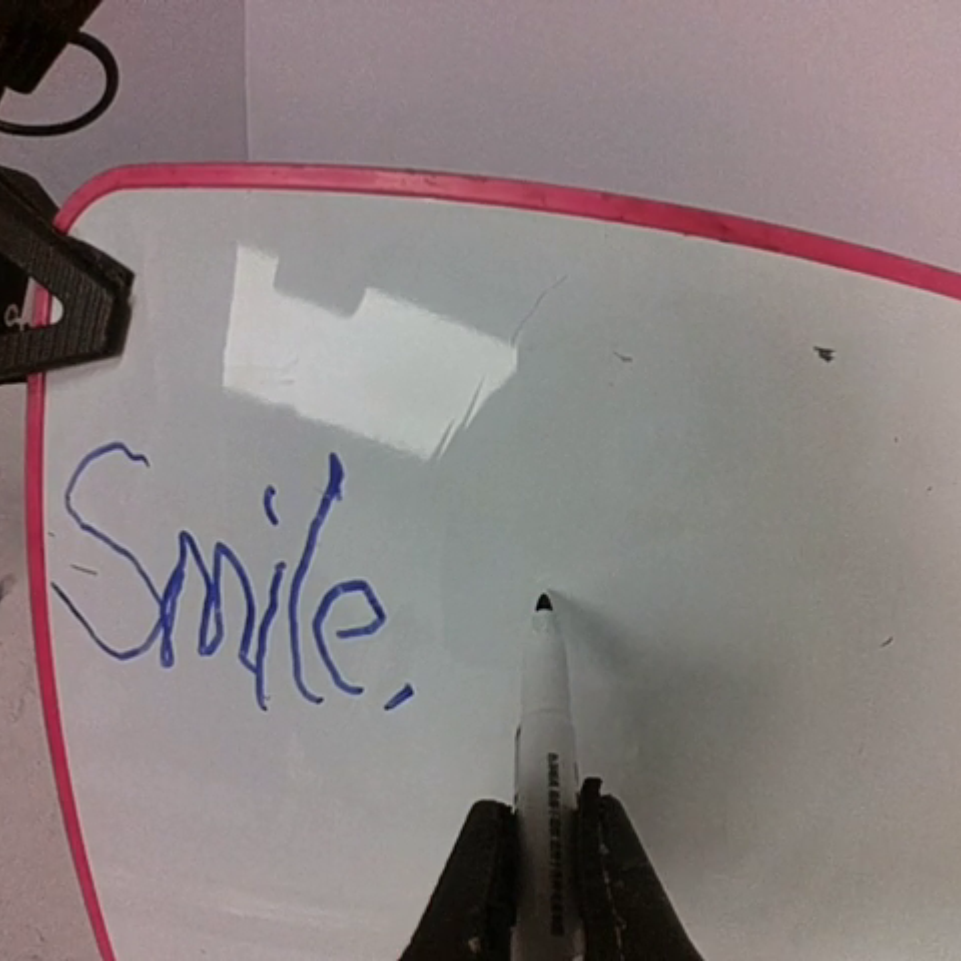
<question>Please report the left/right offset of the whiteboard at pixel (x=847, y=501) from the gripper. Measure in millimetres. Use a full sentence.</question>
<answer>To line the gripper up with the whiteboard at pixel (x=847, y=501), it needs to move 64mm to the right.</answer>
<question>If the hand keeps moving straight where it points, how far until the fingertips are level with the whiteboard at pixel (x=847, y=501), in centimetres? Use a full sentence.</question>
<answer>Only counting the approach direction, the whiteboard at pixel (x=847, y=501) is forward of the fingertip plane by 6.2cm.</answer>
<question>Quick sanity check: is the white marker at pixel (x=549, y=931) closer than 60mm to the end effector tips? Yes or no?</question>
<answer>Yes</answer>
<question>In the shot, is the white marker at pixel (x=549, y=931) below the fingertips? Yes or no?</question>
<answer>Yes.</answer>
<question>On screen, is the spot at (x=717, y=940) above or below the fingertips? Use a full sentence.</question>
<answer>In the photo, the spot at (x=717, y=940) is below the fingertips.</answer>
